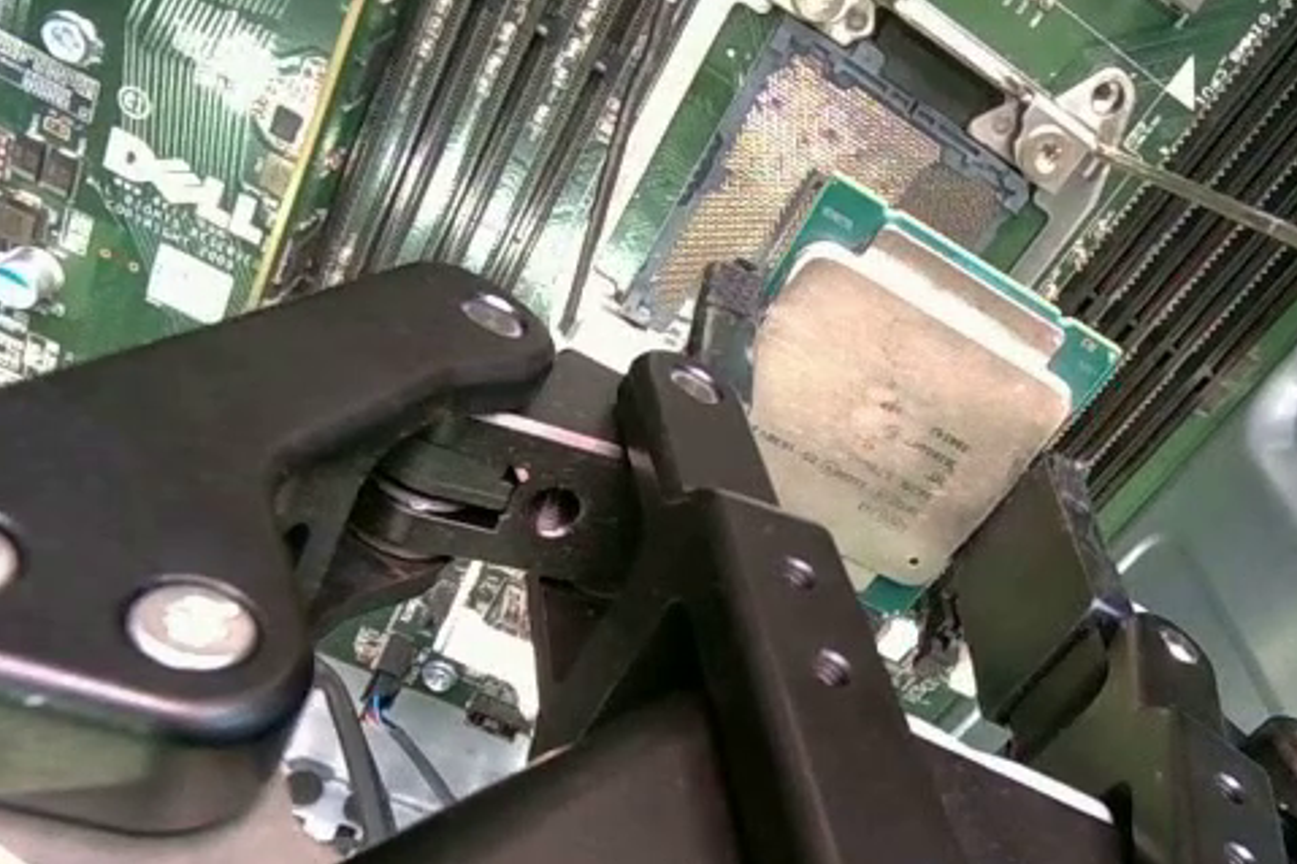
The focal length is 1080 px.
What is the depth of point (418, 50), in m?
0.17
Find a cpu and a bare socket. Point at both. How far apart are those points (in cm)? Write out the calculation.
Cpu: at (908, 410), depth: about 14.8 cm
Bare socket: at (840, 153), depth: about 18.4 cm
Difference in the image plane: about 5.1 cm
Depth difference = 18.4 - 14.8 = 3.6 cm
Distance = sqrt(difference in the image plane^2 + depth difference^2) = sqrt(5.1^2 + 3.6^2) = 6.2 cm
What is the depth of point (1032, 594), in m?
0.14
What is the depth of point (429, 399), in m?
0.09
